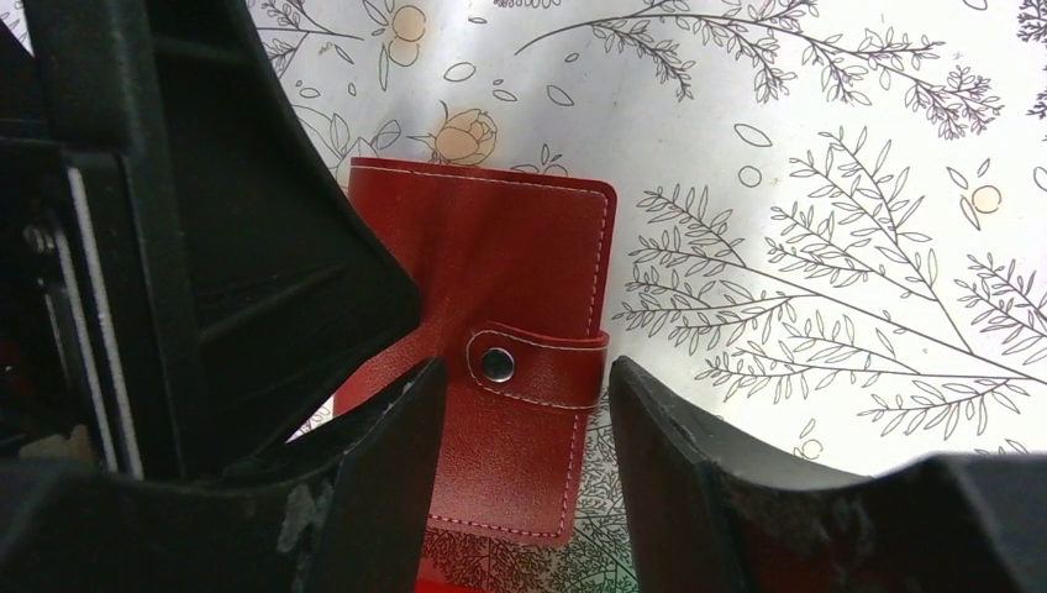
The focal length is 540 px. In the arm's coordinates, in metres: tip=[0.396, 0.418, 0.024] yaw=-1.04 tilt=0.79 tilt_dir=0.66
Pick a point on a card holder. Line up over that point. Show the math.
Card holder: pixel (494, 310)
Spot straight below the gripper: (525, 368)
Error right in the picture: about -0.008 m
Error up in the picture: about 0.016 m
Picture right, in the arm's axes = (cos(yaw), sin(yaw)) = (cos(-1.04), sin(-1.04)) = (0.506, -0.862)
Picture up, in the arm's axes = (-sin(yaw), cos(yaw)) = (0.862, 0.506)
Move = error right * picture right + error up * picture up = -0.008 * (0.506, -0.862) + 0.016 * (0.862, 0.506) = (0.010, 0.015) m
Goal = tip + move = (0.396, 0.418) + (0.010, 0.015) = (0.406, 0.433) m
Distance to move = sqrt(0.010^2 + 0.015^2) = 0.018 m
Lined up before the move (within 0.02 m)? 0.018 < 0.02, so yes
